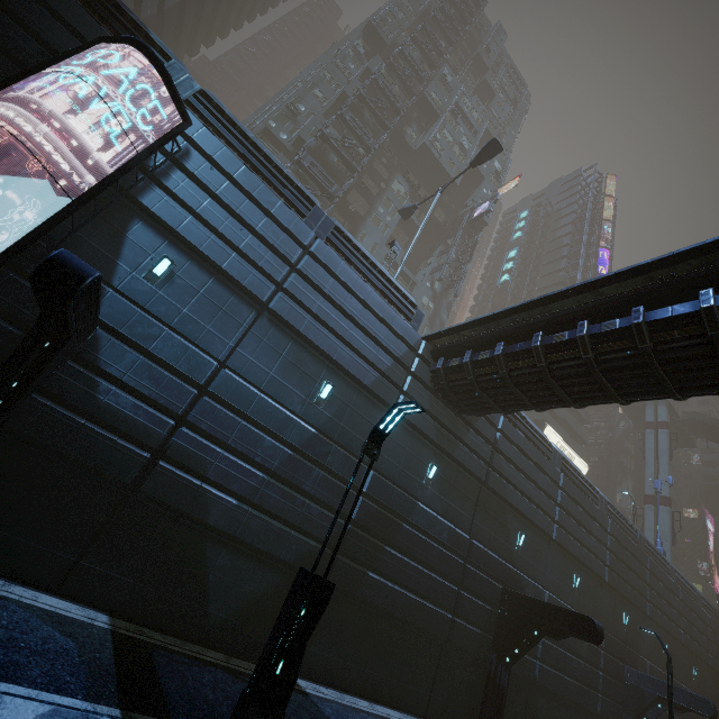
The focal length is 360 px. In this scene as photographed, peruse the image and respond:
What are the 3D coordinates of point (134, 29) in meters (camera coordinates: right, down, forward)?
(-6.80, -9.96, 10.86)

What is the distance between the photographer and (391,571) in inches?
476

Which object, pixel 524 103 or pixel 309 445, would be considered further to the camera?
pixel 524 103

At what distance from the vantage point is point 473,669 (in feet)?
44.9

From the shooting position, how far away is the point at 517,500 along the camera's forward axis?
1698cm

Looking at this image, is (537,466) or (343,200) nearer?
(537,466)

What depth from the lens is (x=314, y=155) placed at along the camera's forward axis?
31.2 meters

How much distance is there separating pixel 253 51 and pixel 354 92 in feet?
173

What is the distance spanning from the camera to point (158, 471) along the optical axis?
8.72 m

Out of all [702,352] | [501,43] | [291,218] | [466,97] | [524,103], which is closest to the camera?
[702,352]

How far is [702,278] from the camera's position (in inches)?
335

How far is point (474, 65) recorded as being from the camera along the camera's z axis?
5553cm

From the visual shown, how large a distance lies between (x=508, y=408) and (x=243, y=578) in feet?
34.6

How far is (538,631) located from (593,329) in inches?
455

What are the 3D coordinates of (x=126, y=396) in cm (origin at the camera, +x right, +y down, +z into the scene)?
(-560, 88, 864)

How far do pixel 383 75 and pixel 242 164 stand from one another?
37.1 meters

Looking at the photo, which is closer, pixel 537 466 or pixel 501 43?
pixel 537 466

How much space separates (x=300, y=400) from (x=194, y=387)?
319 cm

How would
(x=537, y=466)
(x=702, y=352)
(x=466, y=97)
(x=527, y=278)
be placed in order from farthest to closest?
1. (x=527, y=278)
2. (x=466, y=97)
3. (x=537, y=466)
4. (x=702, y=352)

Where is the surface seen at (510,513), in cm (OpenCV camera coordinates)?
(707, 723, 1683)

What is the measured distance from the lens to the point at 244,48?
70.6m

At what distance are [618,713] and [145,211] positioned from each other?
101 ft

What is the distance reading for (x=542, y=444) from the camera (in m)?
20.5
